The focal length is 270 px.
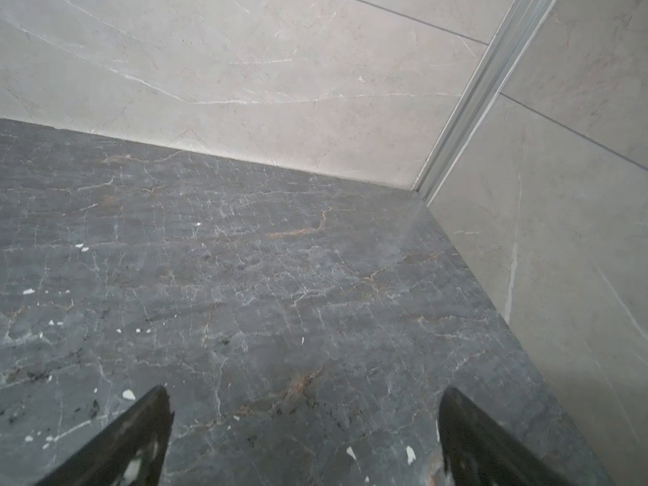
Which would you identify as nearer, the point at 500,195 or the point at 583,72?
the point at 583,72

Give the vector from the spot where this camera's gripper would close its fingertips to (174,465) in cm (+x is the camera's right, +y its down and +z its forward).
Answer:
(-8.5, 7.9, 6.9)

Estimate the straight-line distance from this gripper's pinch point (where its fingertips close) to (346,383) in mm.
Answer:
154

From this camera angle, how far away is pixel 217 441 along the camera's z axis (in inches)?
7.02

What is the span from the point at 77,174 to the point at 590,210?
23.75 inches

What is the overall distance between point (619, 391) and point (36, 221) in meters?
0.604

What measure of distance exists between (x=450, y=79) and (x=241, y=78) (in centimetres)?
33.2

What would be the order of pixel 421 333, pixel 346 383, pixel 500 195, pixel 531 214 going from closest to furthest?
pixel 346 383 → pixel 421 333 → pixel 531 214 → pixel 500 195

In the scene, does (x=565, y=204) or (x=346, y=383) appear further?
(x=565, y=204)

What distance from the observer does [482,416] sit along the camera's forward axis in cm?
8.2

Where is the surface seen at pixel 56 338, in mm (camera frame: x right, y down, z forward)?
(-199, 66, 188)

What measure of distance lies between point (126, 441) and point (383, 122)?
0.502 metres

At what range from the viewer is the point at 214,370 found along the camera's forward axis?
208 mm

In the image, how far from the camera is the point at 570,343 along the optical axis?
1.110 feet

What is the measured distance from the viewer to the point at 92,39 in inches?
13.14

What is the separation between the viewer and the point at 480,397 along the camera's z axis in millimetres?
263

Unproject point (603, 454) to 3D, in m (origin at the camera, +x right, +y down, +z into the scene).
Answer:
(0.286, 0.203, 0.301)

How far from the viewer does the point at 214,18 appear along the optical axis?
13.65 inches

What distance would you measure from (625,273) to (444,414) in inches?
13.36

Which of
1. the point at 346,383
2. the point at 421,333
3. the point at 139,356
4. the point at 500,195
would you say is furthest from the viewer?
the point at 500,195

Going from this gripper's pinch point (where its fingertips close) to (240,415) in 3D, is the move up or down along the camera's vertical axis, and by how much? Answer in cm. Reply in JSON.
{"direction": "down", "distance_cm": 6.6}

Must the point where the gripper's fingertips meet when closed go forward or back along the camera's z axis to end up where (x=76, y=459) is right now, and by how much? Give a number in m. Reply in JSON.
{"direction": "back", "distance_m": 0.040}

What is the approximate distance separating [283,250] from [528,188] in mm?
350

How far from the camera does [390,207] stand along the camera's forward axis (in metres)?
0.465

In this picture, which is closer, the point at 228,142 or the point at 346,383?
the point at 346,383

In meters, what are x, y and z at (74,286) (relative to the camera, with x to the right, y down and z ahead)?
(-0.213, 0.035, 0.218)

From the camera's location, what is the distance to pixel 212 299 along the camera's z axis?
0.818 ft
